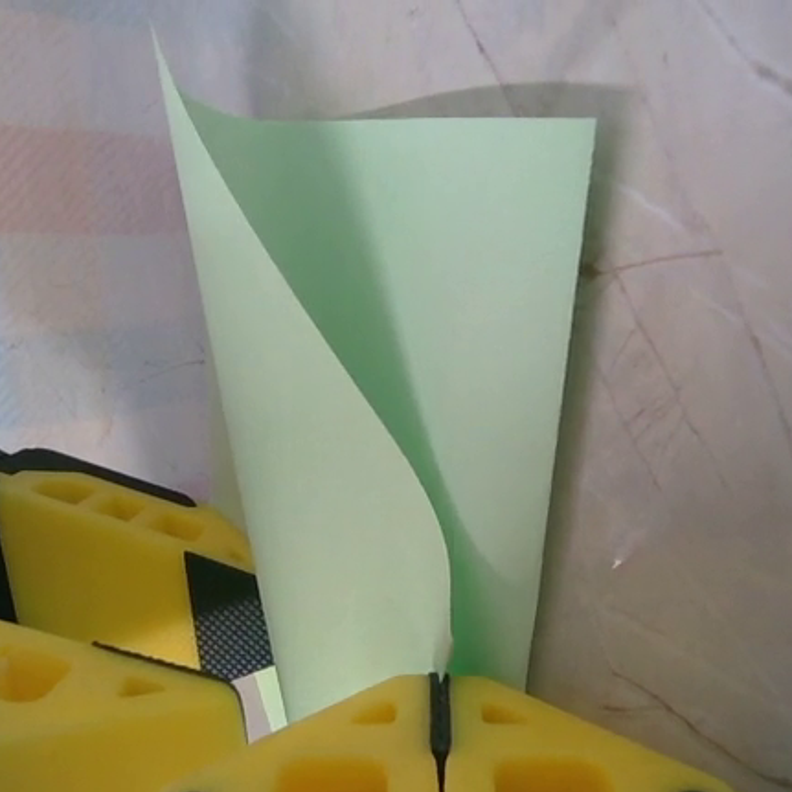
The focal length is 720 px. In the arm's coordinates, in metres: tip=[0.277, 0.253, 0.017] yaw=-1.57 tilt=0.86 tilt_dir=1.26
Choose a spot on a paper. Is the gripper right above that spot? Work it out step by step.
Paper: pixel (388, 261)
Going straight down, the gripper lands at: (489, 690)
Offset right in the image ~ -0.010 m
Offset up in the image ~ 0.057 m
Image right, in the arm's axes = (cos(yaw), sin(yaw)) = (cos(-1.57), sin(-1.57)) = (0.001, -1.000)
Image up, in the arm's axes = (-sin(yaw), cos(yaw)) = (1.000, 0.001)
Move = offset right * image right + offset up * image up = -0.010 * (0.001, -1.000) + 0.057 * (1.000, 0.001) = (0.057, 0.010) m
Goal = tip + move = (0.277, 0.253) + (0.057, 0.010) = (0.334, 0.263) m
Distance to move = sqrt(0.057**2 + 0.010**2) = 0.058 m
Lined up (within 0.02 m)? 0.058 >= 0.02, so no
